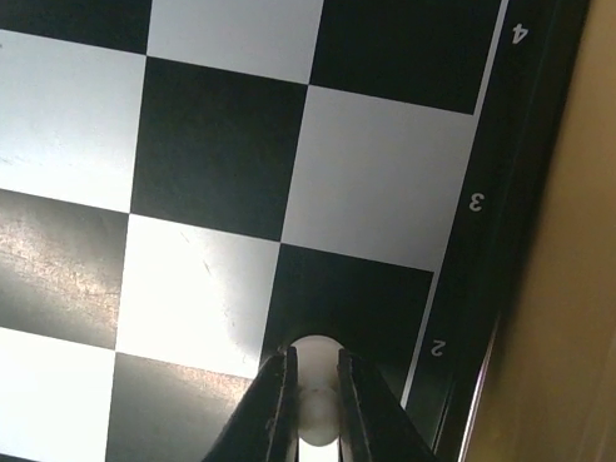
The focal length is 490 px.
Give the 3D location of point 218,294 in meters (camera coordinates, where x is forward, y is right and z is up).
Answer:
(0.102, -0.019, -0.013)

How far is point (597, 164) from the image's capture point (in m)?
0.077

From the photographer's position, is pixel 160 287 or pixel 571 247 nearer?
pixel 571 247

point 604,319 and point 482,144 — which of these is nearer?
point 604,319

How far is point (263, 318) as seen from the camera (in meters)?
0.103

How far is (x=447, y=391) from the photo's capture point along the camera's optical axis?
0.106 meters

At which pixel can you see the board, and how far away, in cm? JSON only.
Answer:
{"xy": [222, 145], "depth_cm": 9.5}

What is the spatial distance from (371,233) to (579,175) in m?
0.038

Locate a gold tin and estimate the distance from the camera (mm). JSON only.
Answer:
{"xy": [609, 220], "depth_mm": 73}

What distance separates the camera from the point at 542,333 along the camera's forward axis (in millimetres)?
88

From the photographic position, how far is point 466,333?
102 millimetres

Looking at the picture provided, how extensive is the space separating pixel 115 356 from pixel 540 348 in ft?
0.281

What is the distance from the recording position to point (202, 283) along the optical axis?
4.02 inches

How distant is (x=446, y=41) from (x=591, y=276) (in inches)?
1.85

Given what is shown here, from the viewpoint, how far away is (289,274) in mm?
101

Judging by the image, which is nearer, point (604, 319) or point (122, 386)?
point (604, 319)

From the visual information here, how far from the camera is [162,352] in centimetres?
10.7

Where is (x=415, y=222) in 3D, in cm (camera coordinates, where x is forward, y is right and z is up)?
(9.7, 2.1, 0.2)
